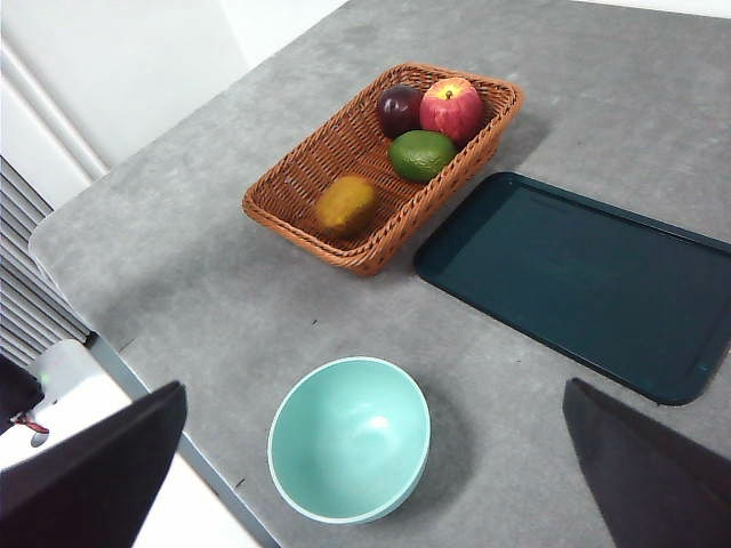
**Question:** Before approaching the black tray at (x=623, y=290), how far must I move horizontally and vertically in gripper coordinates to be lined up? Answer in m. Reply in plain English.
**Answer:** The alignment correction needed for the black tray at (x=623, y=290) in the end effector's frame is 0.211m right and 0.101m down.

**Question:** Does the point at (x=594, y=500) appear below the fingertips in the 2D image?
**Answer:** Yes.

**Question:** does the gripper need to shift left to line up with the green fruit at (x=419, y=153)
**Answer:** No

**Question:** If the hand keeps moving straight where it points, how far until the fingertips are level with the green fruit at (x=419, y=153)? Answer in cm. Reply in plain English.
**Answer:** Only counting the approach direction, the green fruit at (x=419, y=153) is forward of the fingertip plane by 44.2cm.

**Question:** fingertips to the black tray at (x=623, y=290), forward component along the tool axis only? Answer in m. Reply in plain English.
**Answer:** Along where the gripper points, the separation between its tips and the black tray at (x=623, y=290) is 0.300m.

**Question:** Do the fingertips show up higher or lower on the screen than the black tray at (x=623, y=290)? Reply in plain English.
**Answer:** The fingertips are lower in the camera image.

